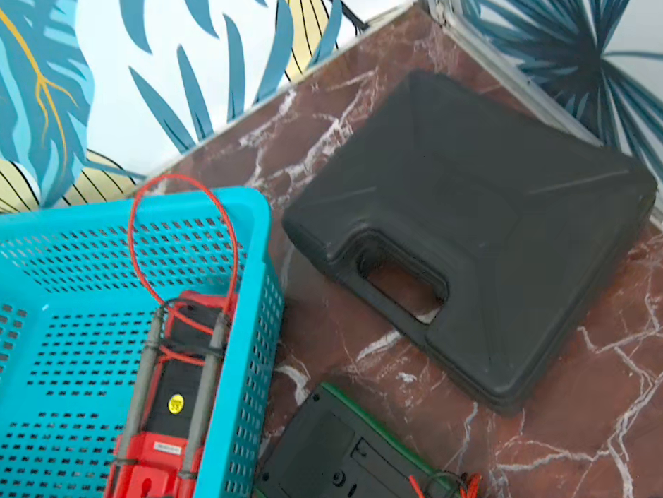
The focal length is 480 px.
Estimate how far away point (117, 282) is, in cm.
46.0
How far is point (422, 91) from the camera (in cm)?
41.8
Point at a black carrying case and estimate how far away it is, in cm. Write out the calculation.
Pixel: (455, 191)
Edge pixels: (352, 137), (589, 302)
Span in the image = √((589 - 352)² + (302 - 137)²) = 289 px
True span ≈ 22.8 cm
Depth = focal length × true span / span in the image = 480 × 22.8 / 289 = 37.9 cm
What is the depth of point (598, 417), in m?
0.328
